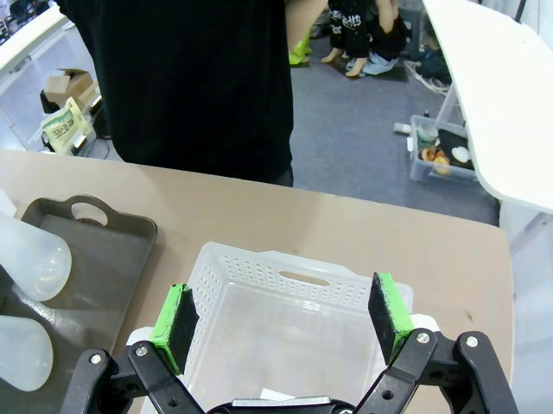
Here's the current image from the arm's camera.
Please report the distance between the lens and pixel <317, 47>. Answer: 2.28m.
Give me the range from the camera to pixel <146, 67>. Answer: 0.35m.
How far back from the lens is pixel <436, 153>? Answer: 1.45m.
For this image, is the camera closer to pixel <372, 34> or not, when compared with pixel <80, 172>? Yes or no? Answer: No.
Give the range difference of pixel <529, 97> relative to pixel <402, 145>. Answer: -1.13m.
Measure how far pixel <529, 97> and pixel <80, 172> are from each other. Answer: 1.00m.
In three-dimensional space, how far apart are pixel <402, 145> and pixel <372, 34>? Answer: 0.91m.
